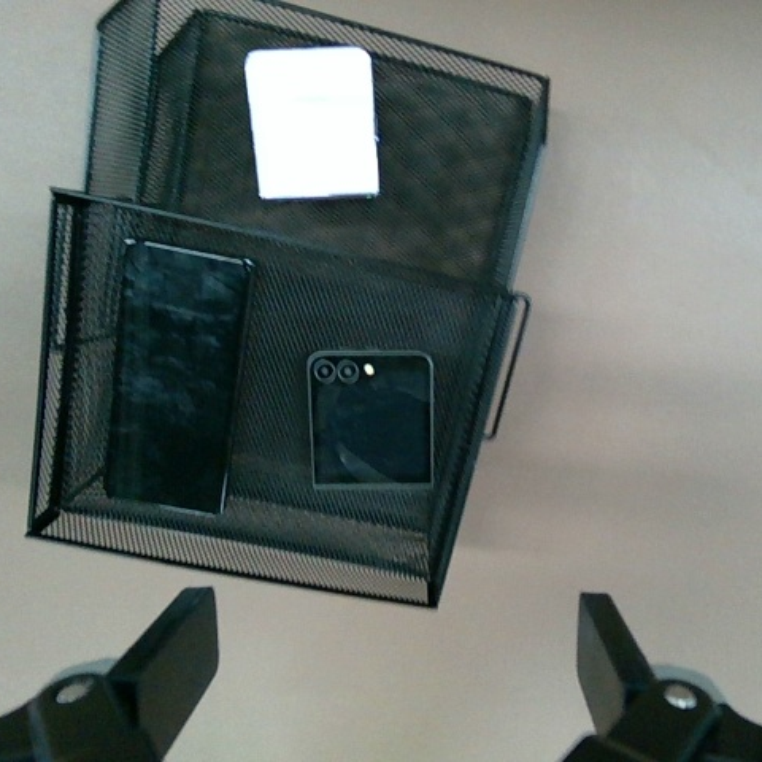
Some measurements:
Would you say the small squarish black phone seen at [370, 418] is left or right of the gripper?
Answer:
left
Looking at the gripper, is the long black slab phone seen at [173, 378] off to its left or its right?
Answer:
left
Depth of the long black slab phone seen at [173, 378] from the viewer?
Answer:
35.2 cm
I need to know whether the lavender-white phone seen at [313, 121] is less than 81 cm from the hand's fingertips. Yes or no?
Answer:
yes
From the end effector's own viewpoint, up or down to point at the long black slab phone seen at [173, 378]?
Answer:
up
